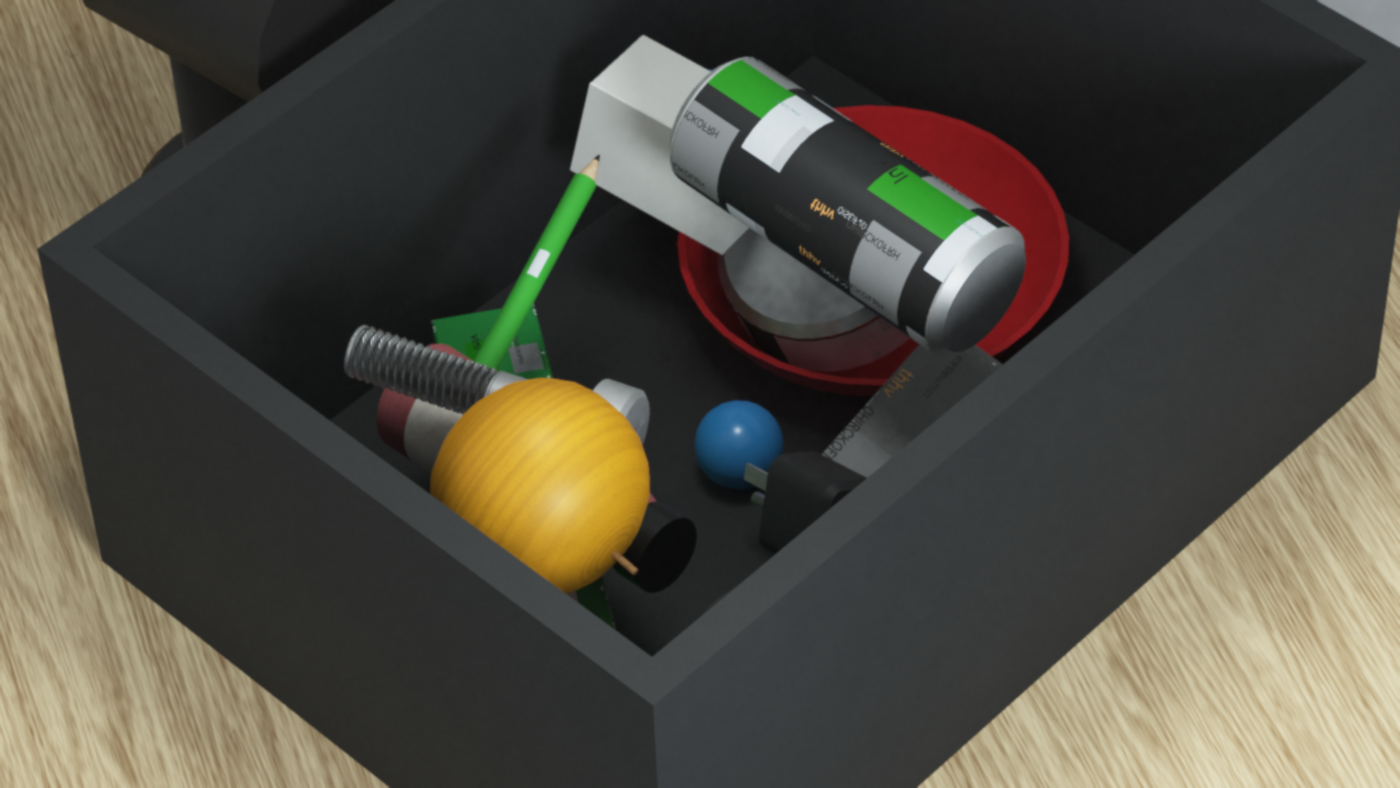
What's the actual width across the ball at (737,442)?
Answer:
roughly 0.1ft
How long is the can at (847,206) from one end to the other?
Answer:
roughly 0.5ft
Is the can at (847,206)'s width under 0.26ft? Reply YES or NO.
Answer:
YES
